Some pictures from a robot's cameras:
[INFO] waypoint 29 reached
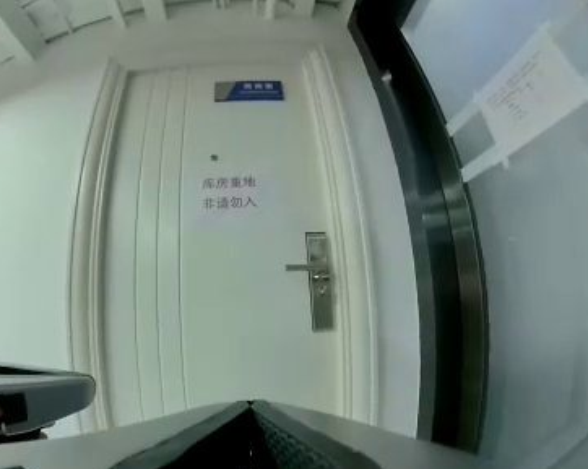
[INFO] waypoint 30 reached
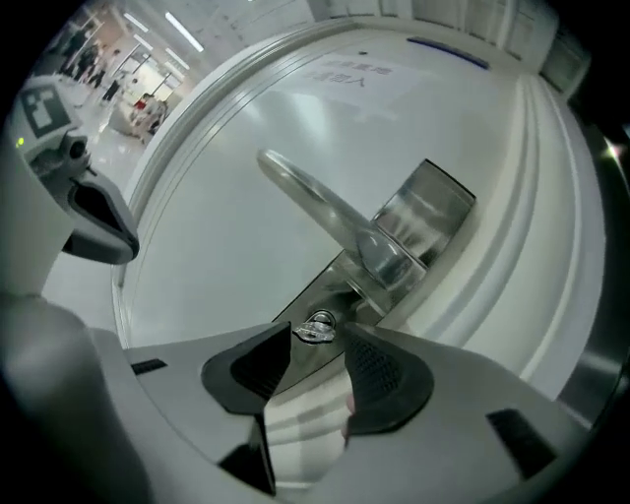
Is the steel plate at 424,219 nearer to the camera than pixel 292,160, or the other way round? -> steel plate at 424,219
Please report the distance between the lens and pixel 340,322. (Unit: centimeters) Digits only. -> 12.0
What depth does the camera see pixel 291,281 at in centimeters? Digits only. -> 15.0
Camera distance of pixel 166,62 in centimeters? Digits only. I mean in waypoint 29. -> 98.0
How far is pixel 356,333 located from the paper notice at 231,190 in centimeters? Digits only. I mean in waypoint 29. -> 64.4
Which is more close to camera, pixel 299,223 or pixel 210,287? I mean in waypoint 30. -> pixel 299,223
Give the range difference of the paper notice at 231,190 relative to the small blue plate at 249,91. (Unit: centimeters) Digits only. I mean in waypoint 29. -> -14.7
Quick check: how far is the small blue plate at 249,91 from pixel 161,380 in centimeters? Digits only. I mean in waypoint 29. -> 118.4
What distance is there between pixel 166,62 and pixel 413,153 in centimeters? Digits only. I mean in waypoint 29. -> 114.2
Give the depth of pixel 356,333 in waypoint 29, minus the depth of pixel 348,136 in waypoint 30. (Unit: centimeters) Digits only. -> 58.3
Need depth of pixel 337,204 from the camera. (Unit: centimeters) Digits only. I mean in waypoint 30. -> 7.7
